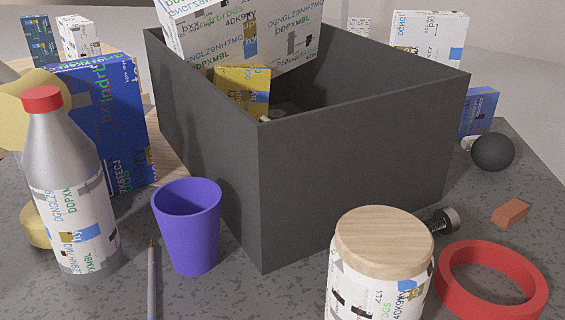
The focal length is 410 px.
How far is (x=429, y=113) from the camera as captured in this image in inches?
17.42

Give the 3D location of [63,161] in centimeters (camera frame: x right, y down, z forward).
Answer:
(-18.5, 0.1, 34.9)

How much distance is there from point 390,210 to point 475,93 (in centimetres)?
40.6

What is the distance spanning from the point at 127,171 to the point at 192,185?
0.152 meters

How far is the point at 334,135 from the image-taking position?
38.6cm

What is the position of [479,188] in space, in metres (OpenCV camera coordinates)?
(0.267, 0.038, 0.561)

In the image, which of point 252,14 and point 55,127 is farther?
point 252,14

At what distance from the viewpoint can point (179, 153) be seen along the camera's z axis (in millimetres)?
616

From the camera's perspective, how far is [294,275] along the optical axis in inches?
16.74

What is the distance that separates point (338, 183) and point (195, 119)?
0.190 metres

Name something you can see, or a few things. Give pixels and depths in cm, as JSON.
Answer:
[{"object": "bottle", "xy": [69, 189], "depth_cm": 36.0}, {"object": "jar", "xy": [378, 265], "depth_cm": 29.0}, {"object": "box", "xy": [110, 117], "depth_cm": 49.5}]

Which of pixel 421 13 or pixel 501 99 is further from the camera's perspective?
pixel 501 99

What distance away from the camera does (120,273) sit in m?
0.427

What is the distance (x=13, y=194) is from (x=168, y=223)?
0.993ft

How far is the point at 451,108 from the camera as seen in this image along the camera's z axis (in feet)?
1.502

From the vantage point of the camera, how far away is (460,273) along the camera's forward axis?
428mm

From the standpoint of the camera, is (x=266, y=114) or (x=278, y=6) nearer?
(x=278, y=6)

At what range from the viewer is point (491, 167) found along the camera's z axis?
0.573 m
